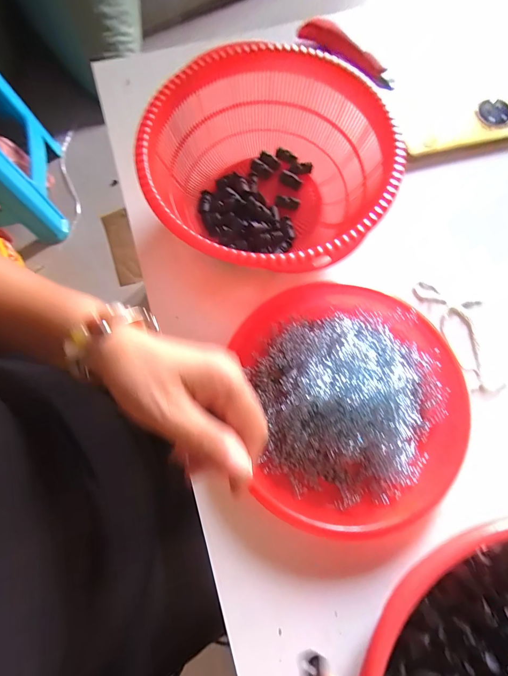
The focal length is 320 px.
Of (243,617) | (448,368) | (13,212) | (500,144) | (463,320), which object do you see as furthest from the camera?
(13,212)

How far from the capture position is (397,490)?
284 millimetres

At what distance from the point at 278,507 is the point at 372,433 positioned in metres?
0.101

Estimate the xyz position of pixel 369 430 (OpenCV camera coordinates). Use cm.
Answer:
(9.7, 7.8, 27.0)

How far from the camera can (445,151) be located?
1.297ft

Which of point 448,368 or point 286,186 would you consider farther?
point 286,186

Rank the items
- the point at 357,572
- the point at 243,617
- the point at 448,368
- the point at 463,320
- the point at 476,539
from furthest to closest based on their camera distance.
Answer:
the point at 463,320 > the point at 448,368 > the point at 357,572 > the point at 243,617 > the point at 476,539

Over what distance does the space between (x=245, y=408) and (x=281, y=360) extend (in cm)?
12.5

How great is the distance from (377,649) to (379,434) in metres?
0.134

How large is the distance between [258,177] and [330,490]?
13.37 inches

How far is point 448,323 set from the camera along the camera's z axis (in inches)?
13.46

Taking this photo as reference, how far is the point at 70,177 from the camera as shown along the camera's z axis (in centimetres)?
96.8

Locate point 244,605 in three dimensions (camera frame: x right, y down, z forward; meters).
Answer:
(-0.007, 0.219, 0.260)

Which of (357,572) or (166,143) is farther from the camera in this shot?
(166,143)

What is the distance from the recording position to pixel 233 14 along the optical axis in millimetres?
1264

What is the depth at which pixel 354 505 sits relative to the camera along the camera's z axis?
287mm

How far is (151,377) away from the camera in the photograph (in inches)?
6.86

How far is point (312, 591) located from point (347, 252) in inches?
11.52

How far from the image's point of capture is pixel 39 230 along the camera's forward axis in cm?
86.3

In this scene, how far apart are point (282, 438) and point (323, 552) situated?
0.105 metres

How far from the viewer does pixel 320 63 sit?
32.7 cm

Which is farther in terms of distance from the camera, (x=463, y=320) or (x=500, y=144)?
(x=500, y=144)

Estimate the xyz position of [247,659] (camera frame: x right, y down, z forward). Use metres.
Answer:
(-0.005, 0.239, 0.236)
